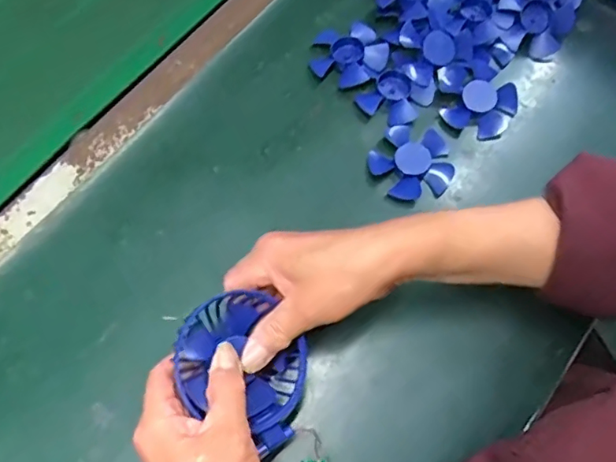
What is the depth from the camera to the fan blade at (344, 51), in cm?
51.2
